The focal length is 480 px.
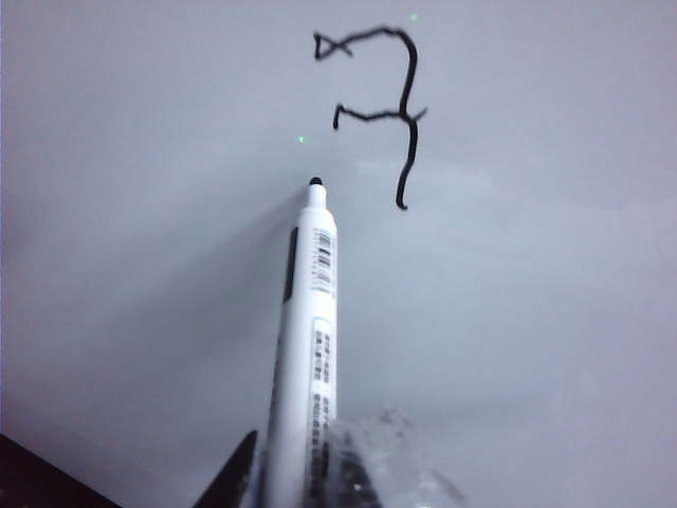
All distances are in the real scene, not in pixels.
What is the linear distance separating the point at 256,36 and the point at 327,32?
0.03m

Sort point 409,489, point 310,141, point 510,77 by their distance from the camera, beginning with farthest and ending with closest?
point 310,141
point 510,77
point 409,489

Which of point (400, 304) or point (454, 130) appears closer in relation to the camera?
point (454, 130)

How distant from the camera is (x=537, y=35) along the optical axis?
134 millimetres

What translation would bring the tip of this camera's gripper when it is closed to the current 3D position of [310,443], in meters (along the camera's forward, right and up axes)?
(0.002, 0.002, -0.002)

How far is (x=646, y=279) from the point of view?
0.487 ft

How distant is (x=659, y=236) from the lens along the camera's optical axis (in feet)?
0.47

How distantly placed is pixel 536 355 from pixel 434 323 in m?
0.04

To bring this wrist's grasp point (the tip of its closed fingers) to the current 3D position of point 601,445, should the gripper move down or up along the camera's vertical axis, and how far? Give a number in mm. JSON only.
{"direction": "down", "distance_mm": 35}

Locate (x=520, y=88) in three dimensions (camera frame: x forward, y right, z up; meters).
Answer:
(0.140, 0.051, 0.048)

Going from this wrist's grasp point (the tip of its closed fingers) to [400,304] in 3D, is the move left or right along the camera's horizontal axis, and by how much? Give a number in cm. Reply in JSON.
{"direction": "right", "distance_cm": 3.1}

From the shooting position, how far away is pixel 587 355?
0.17 metres

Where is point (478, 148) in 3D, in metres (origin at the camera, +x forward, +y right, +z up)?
(0.152, 0.042, 0.033)

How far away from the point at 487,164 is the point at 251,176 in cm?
8.9

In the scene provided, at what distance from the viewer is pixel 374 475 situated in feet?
0.28

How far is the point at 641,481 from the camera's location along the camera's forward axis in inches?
7.08

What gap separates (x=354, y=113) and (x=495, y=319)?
8.9 cm

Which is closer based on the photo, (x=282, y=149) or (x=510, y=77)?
(x=510, y=77)

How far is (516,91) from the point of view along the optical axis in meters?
0.14

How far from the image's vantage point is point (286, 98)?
16.9 centimetres

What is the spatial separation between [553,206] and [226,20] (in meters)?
0.12

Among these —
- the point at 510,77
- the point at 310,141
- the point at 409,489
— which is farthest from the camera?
the point at 310,141

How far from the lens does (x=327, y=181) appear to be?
177 millimetres

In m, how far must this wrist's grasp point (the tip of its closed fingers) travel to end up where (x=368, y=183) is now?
0.10

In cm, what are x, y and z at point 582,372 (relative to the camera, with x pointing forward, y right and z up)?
(17.1, 8.4, -4.2)
